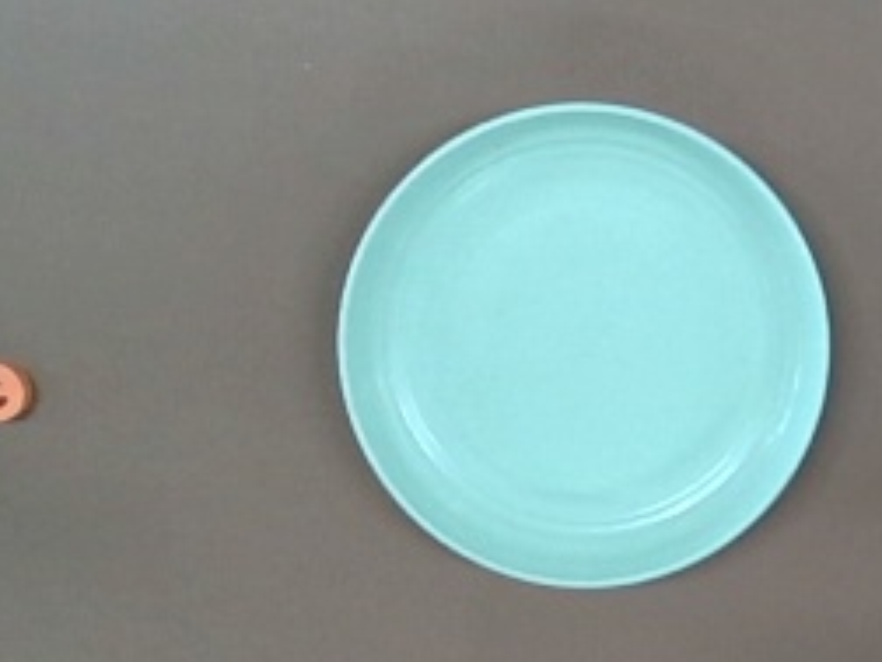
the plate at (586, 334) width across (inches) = 7.8
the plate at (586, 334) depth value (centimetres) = 56.7
